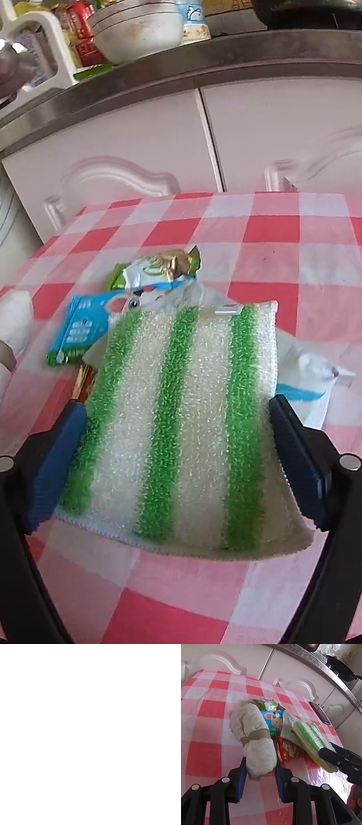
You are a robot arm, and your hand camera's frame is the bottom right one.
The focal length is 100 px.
the spot at pixel <249, 691>/the taped white cloth roll at <259, 755> closer to camera = taped white cloth roll at <259, 755>
the spot at pixel <331, 798>/the spot at pixel <206, 784> closer to camera = spot at pixel <331, 798>
the spot at pixel <222, 720>/the spot at pixel <209, 790> closer to camera = spot at pixel <209, 790>
the spot at pixel <268, 724>/the spot at pixel <238, 647> closer to camera = spot at pixel <268, 724>
3D distance between the taped white cloth roll at <259, 755> and the spot at pixel <222, 720> (cm) = 12.9
